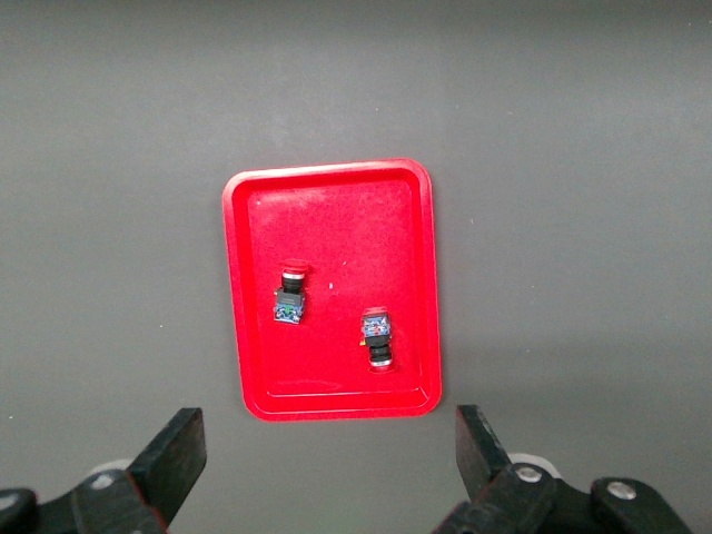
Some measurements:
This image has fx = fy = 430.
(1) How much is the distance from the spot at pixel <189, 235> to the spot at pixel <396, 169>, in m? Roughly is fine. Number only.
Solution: 0.29
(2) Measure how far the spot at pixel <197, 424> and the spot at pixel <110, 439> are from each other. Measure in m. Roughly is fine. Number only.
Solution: 0.61
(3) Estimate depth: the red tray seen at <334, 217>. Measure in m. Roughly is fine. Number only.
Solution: 0.57
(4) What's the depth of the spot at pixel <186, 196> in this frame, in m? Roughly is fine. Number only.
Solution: 0.58
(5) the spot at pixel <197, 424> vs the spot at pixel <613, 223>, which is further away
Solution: spot at pixel <613, 223>
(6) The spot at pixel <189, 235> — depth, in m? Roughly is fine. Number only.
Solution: 0.59
